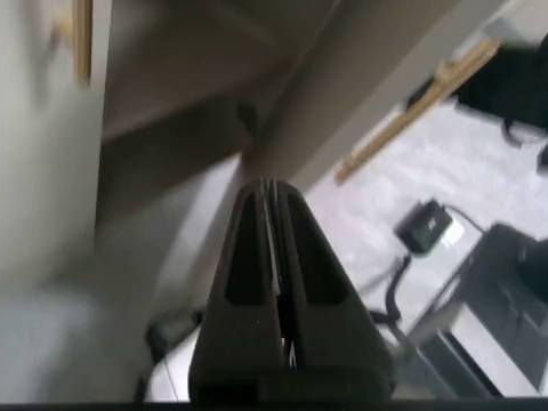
As far as I can tell, the spot at (372, 224) is 110.0 cm from the camera.
In this photo, of the spot at (37, 224) and the spot at (104, 185), the more distant one is the spot at (104, 185).
Measured from the camera, the spot at (103, 211) is 62.3 cm away.
Looking through the camera, the spot at (465, 184) is about 136.6 cm away.
The camera sees the spot at (285, 74) at a depth of 64.4 cm.
